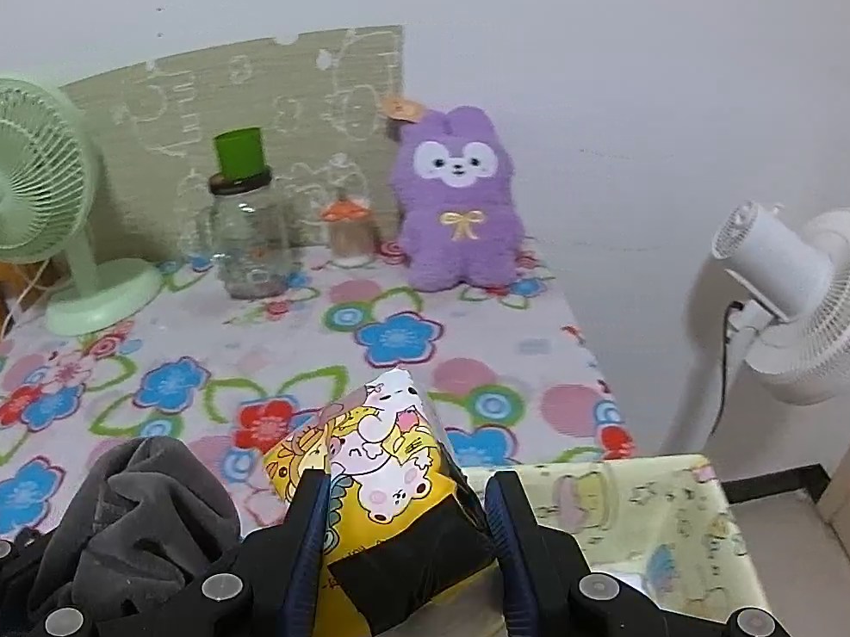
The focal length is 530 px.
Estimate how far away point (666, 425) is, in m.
0.916
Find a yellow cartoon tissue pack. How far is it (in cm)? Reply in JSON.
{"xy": [411, 577], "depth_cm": 9.2}
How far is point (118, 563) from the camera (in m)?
0.092
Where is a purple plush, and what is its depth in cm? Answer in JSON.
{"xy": [454, 169], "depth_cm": 54.8}
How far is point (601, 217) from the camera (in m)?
0.684
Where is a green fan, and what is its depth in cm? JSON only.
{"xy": [14, 161], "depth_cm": 38.3}
